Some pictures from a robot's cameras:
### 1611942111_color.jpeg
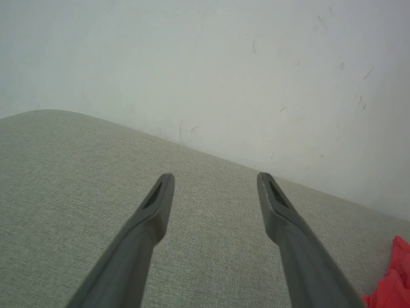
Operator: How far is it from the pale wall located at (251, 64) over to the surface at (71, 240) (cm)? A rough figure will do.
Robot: ~46 centimetres
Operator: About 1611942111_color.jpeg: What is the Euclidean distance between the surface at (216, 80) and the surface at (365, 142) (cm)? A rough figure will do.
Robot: ~42 centimetres
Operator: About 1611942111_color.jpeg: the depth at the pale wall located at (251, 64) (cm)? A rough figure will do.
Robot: ~48 centimetres
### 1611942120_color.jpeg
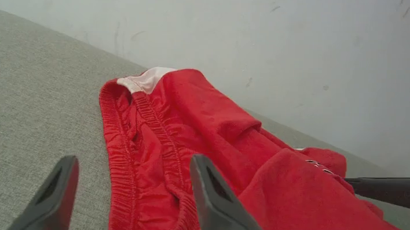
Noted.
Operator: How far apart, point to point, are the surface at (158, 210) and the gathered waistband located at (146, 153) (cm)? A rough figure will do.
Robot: ~5 centimetres
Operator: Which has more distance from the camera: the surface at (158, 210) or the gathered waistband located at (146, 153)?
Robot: the gathered waistband located at (146, 153)
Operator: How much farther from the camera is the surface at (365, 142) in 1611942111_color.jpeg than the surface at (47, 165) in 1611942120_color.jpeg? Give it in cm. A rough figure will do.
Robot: 33 centimetres
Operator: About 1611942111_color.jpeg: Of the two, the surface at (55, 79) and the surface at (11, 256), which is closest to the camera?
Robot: the surface at (11, 256)
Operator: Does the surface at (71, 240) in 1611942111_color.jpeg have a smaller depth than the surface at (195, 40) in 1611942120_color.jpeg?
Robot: yes
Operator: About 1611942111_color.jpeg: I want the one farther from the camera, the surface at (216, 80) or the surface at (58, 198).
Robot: the surface at (216, 80)
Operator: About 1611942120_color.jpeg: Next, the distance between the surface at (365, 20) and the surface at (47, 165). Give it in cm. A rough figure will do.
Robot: ~52 centimetres
